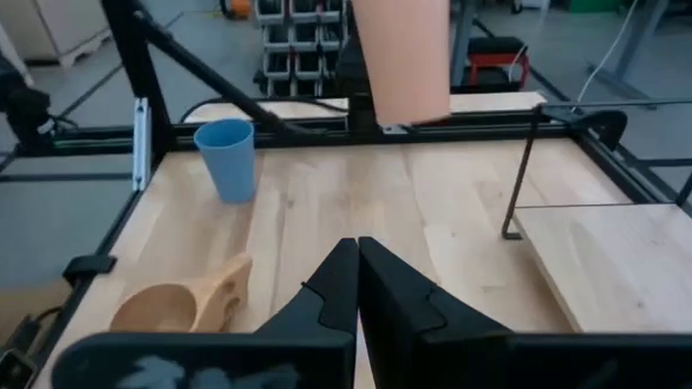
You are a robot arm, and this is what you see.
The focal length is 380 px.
gripper has to go right for the blue cup? Answer: No.
Would the hand remain short of the blue cup following a 900 millimetres forward move along its axis? Answer: No.
